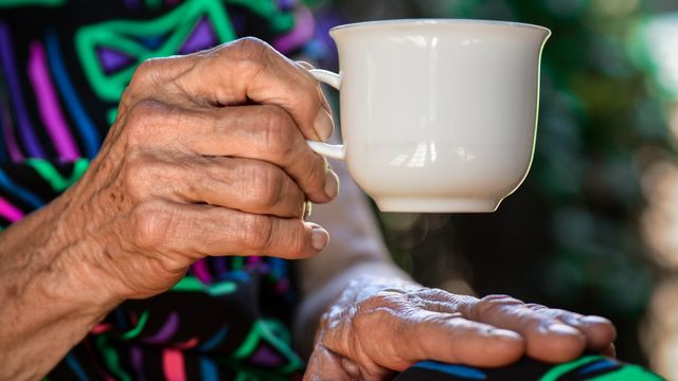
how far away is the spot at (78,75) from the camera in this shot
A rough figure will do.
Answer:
78 centimeters
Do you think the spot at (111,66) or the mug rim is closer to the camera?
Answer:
the mug rim
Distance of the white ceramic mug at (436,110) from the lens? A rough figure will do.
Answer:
54 centimeters
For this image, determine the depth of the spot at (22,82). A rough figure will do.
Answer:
77 centimeters
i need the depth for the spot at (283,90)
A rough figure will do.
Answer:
57 centimeters
